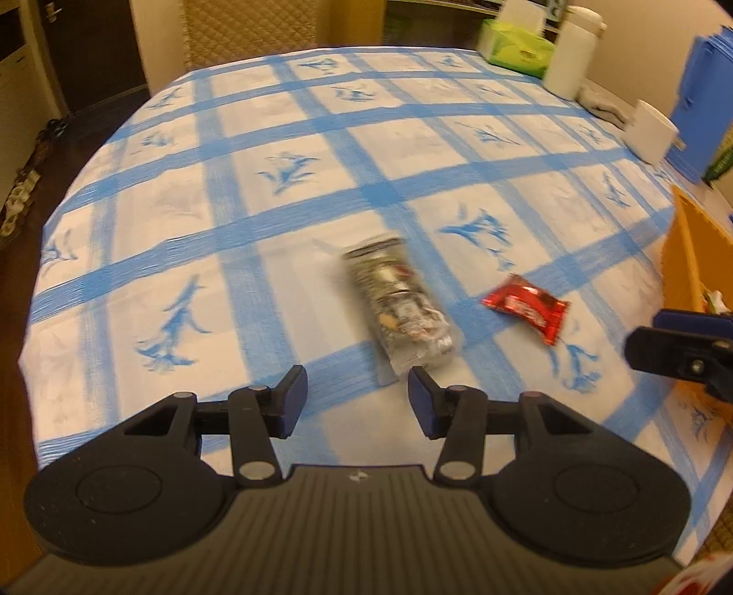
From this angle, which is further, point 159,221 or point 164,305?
point 159,221

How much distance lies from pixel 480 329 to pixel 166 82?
1362 millimetres

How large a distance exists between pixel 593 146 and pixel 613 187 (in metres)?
0.099

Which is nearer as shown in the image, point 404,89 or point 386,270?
point 386,270

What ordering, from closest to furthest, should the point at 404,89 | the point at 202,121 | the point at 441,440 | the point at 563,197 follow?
the point at 441,440, the point at 563,197, the point at 202,121, the point at 404,89

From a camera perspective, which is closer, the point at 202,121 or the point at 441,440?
the point at 441,440

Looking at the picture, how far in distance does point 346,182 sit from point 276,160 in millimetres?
67

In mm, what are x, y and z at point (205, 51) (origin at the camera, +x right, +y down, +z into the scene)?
(-466, -728, 777)

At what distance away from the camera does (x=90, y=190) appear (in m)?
0.249

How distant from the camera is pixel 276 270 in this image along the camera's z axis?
0.210m

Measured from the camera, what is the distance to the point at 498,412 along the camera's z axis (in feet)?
0.297

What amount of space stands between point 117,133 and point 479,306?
43.0 cm

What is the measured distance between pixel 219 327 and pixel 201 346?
15 mm

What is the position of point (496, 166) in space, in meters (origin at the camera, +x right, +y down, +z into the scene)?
(0.133, -0.118, 0.293)

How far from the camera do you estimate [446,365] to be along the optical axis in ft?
0.599

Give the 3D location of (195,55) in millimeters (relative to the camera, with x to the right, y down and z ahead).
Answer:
(-494, -716, 772)

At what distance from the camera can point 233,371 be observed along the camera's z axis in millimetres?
172

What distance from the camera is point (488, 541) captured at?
0.041m

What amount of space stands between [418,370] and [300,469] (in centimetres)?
8.5

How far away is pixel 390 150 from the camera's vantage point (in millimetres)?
289

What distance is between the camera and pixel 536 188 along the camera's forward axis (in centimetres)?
28.2

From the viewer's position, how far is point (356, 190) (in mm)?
256

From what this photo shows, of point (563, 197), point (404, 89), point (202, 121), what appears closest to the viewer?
point (563, 197)
